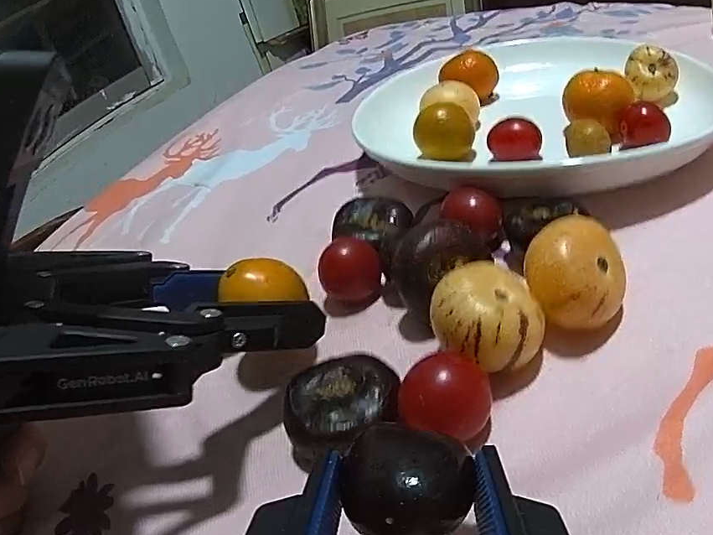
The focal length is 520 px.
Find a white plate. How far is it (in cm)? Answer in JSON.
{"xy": [533, 67], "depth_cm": 39.3}
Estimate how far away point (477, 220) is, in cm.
23.6
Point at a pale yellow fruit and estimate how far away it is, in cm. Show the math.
Location: (487, 314)
Edge pixels: (437, 285), (540, 344)
Span in the image = sqrt((540 - 437)^2 + (344 - 285)^2) = 119 px
True span ≈ 4.0 cm
Depth = focal length * true span / span in the image = 520 * 4.0 / 119 = 17.5 cm
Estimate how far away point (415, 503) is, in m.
0.107
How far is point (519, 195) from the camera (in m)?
0.248
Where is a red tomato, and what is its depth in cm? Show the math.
Location: (445, 393)
Edge pixels: (402, 381), (491, 404)
Span in the image = sqrt((491 - 402)^2 + (404 - 381)^2) = 92 px
True span ≈ 2.9 cm
Depth = focal length * true span / span in the image = 520 * 2.9 / 92 = 16.4 cm
